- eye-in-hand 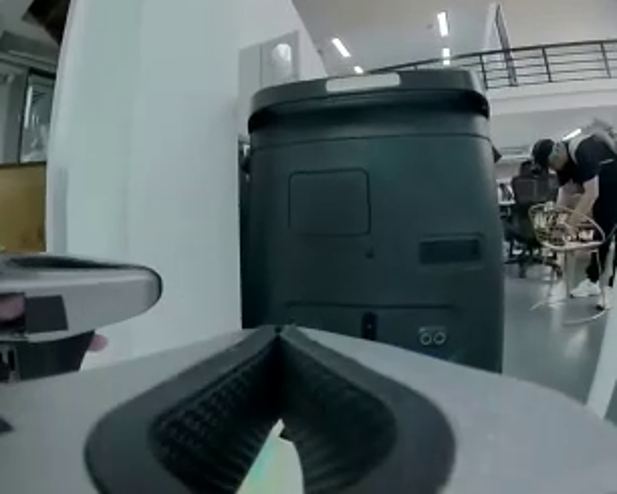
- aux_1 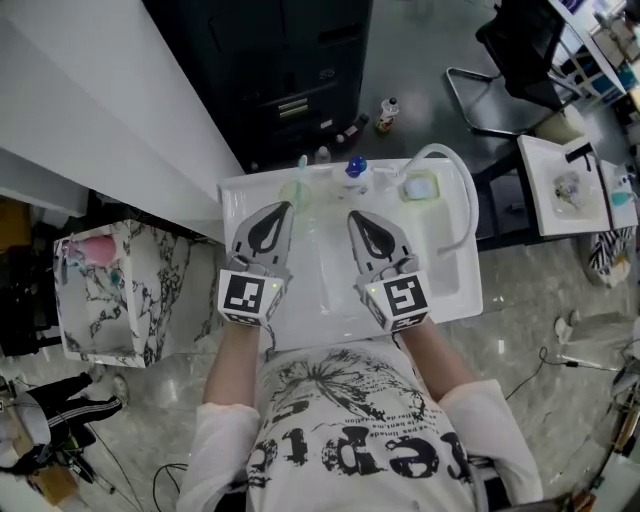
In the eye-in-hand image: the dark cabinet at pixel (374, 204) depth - 558 mm
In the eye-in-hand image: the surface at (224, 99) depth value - 506 mm
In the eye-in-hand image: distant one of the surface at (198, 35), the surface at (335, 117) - the surface at (335, 117)
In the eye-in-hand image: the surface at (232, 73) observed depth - 519 mm
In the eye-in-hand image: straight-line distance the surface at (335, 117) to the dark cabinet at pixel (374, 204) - 183 mm
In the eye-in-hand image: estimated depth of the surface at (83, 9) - 861 mm
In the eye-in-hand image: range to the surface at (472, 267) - 553 mm
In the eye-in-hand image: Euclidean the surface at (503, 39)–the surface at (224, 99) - 6515 mm
